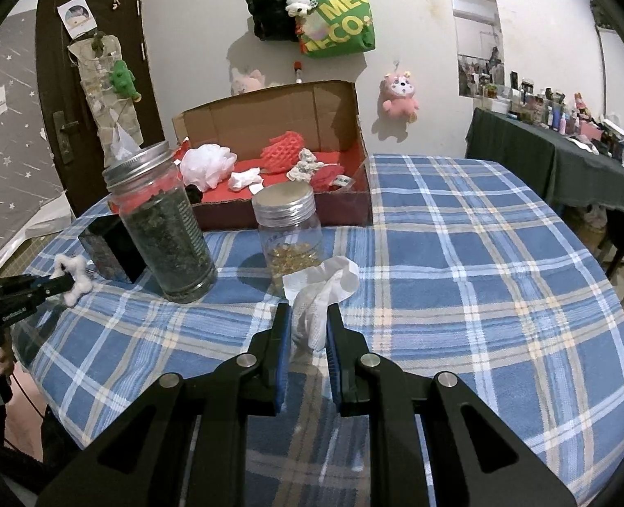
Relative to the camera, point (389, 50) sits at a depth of 88.3 cm.
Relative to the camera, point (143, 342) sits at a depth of 16.2 cm.
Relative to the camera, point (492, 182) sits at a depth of 30.3 cm.
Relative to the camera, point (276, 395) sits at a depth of 6.9 cm.
